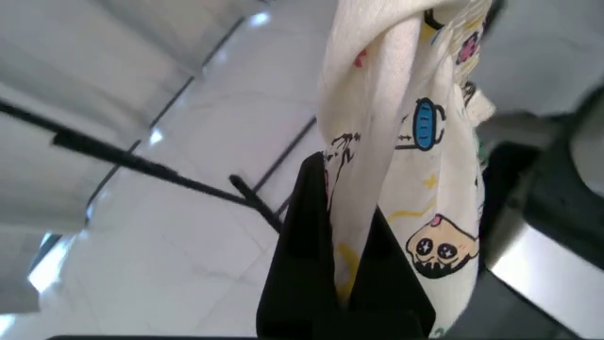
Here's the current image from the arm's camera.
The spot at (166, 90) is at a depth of 148 centimeters.
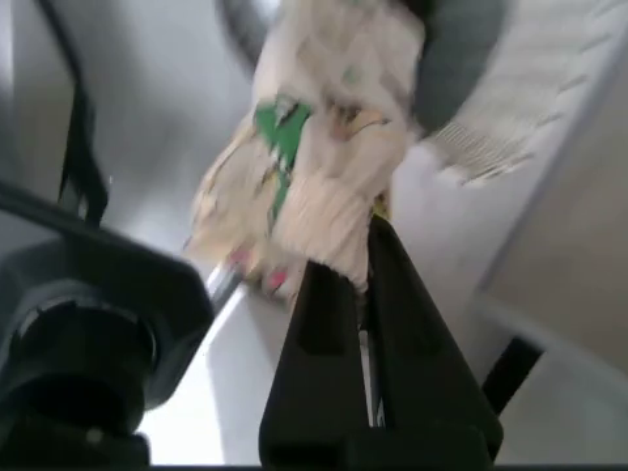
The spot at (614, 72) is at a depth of 97 centimeters.
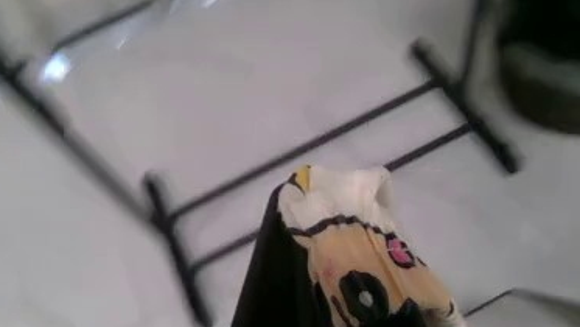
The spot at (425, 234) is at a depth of 103 centimeters.
